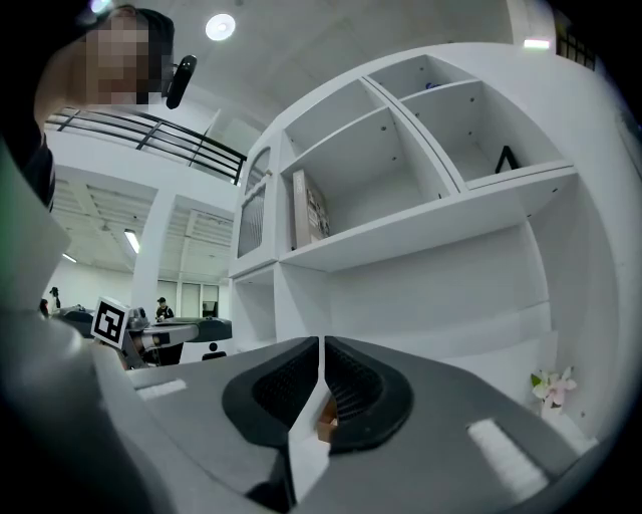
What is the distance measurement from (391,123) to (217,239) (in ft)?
10.767

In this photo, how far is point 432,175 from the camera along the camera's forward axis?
0.238 m

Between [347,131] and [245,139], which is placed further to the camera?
[245,139]

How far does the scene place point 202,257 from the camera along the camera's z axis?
3.415 metres

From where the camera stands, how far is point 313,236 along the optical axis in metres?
0.394

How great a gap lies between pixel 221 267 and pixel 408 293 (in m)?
5.230

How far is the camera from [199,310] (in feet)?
17.382

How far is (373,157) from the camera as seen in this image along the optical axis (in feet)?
1.446

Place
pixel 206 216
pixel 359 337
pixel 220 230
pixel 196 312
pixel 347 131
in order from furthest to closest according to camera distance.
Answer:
pixel 196 312, pixel 220 230, pixel 206 216, pixel 359 337, pixel 347 131

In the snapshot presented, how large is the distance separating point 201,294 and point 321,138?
24.428 feet

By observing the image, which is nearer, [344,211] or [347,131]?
[347,131]

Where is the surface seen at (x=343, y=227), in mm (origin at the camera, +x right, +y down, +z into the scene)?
(85, -120, 571)

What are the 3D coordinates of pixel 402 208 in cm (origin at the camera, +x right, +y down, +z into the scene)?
(26.8, -16.6, 45.2)

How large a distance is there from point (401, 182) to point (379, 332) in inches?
20.49

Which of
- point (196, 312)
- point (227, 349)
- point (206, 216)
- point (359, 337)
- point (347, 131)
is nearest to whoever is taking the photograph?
point (347, 131)

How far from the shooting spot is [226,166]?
6.721 feet

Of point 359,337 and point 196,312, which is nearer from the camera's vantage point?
point 359,337

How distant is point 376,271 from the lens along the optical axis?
49.3cm

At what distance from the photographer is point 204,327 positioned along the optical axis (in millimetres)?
750

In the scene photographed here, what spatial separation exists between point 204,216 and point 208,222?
17.0 centimetres

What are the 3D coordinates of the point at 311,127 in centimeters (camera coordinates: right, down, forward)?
(-4.6, -61.4, 58.3)

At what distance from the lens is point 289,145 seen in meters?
0.575

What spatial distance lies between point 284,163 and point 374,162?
1.086 ft
